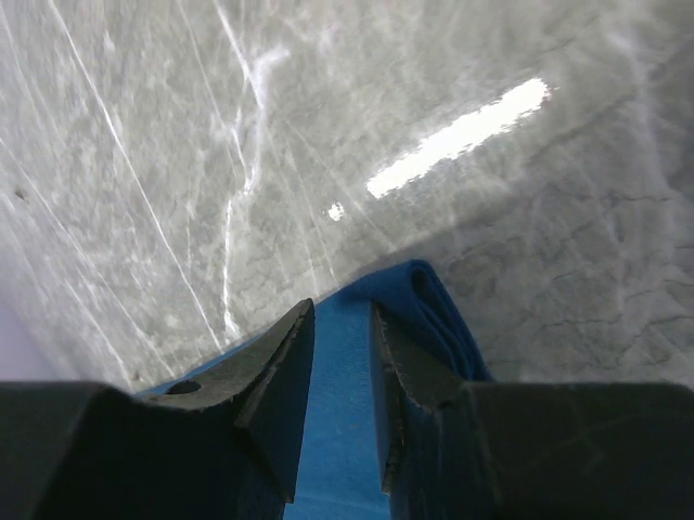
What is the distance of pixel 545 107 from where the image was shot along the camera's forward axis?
91mm

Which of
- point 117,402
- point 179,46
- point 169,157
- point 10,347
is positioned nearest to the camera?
point 117,402

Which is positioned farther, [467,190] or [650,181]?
[467,190]

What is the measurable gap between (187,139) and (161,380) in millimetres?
256

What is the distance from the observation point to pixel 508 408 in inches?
1.28

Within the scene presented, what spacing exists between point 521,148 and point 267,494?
0.300 feet

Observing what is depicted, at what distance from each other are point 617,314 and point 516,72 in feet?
0.200

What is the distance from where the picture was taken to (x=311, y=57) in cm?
12.3

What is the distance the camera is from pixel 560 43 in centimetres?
8.4

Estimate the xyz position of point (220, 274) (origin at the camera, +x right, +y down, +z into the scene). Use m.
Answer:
(-0.068, 0.008, 0.214)

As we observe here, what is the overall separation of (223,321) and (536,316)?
0.171 metres

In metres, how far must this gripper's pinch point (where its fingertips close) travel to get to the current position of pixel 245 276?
0.068

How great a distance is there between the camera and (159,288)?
10.70 inches

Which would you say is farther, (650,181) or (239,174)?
(239,174)

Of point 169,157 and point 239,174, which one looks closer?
point 239,174

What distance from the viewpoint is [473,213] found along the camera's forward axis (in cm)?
11.3

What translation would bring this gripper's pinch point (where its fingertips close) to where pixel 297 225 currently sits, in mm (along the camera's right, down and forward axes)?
(-16, -30, 10)

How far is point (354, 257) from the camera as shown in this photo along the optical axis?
14.8cm

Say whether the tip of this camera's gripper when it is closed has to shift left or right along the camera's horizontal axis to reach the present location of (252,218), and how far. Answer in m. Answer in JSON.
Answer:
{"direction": "left", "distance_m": 0.037}

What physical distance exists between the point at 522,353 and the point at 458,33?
0.086 m

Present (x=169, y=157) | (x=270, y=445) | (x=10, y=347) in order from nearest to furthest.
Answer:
(x=270, y=445)
(x=169, y=157)
(x=10, y=347)

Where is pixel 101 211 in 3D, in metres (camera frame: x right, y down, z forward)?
(-0.167, -0.030, 0.278)

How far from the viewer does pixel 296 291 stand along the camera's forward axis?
0.178 m

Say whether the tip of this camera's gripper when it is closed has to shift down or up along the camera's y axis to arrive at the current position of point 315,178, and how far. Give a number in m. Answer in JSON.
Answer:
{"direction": "up", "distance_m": 0.045}

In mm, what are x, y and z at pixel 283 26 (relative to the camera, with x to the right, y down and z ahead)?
(-21, -68, 124)

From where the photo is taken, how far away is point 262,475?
0.078 meters
